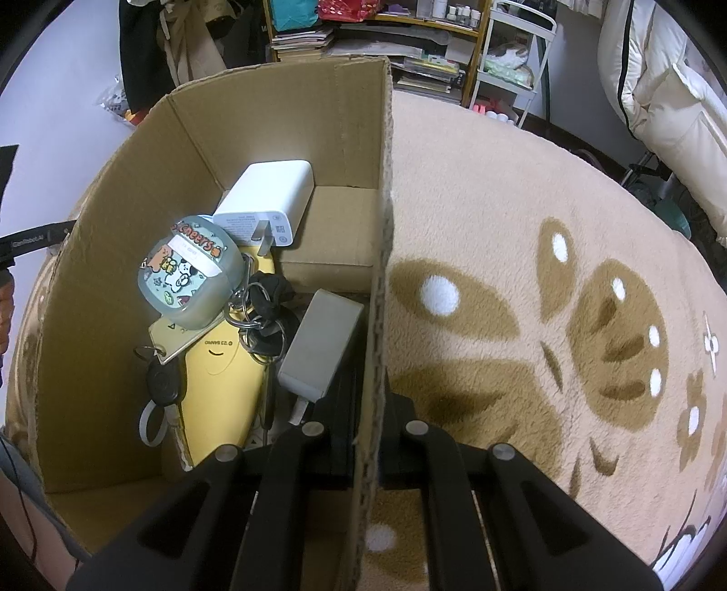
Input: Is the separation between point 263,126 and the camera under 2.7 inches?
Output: no
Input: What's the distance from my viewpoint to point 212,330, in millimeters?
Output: Maybe 139 millimeters.
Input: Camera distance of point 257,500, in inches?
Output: Estimated at 1.9 inches.
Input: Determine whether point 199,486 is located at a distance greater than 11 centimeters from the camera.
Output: no
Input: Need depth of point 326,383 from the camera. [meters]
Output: Somewhere near 0.116 meters.
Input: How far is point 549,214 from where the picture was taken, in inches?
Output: Estimated at 8.3 inches.
